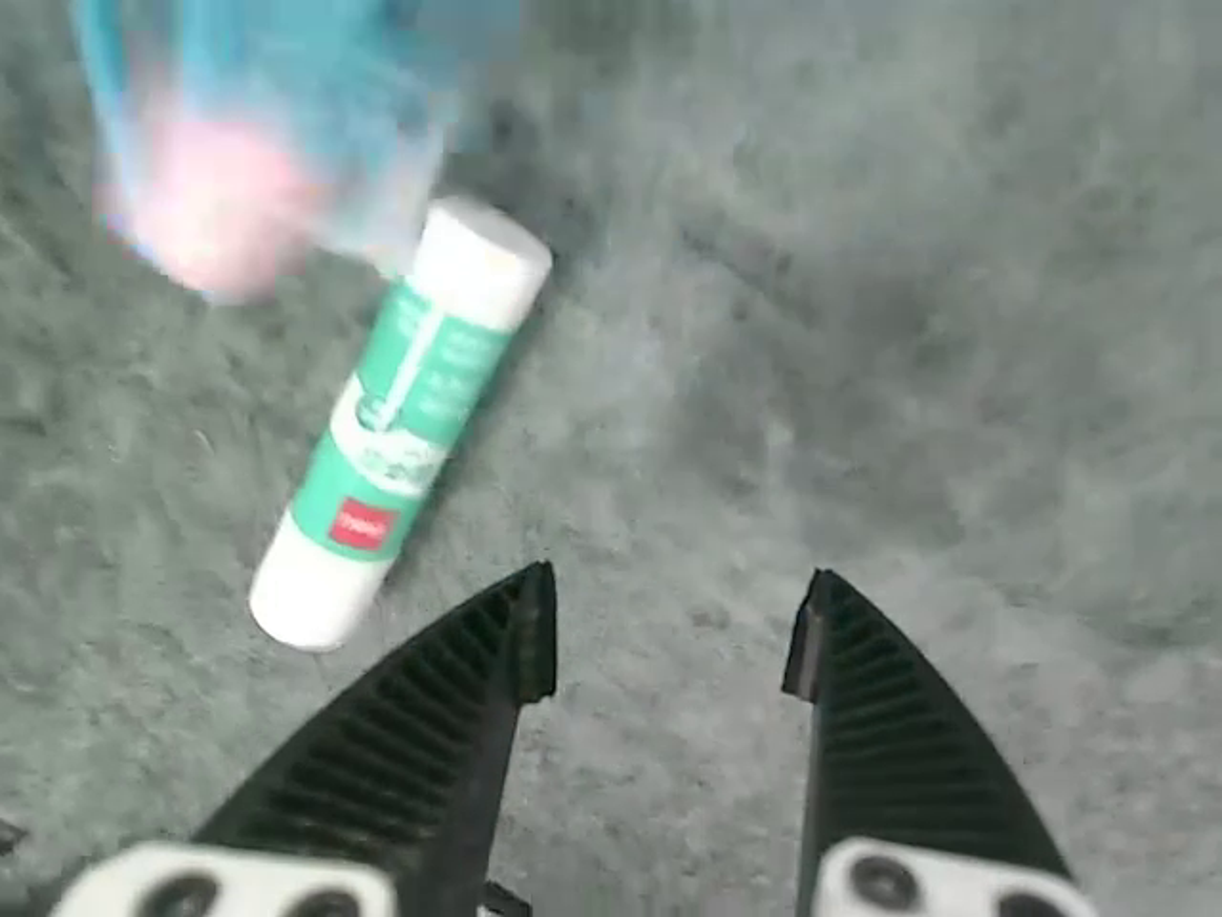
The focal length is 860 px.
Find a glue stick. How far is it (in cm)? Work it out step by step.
Location: (400, 432)
Edge pixels: (288, 643), (502, 214)
Apparent span = √((502 - 288)² + (643 - 214)²) = 479 px
Real span ≈ 8.4 cm
Depth = focal length × real span / apparent span = 860 × 8.4 / 479 = 15.1 cm
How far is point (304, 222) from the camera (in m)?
0.140
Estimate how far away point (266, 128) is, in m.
0.134
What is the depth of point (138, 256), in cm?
14.4
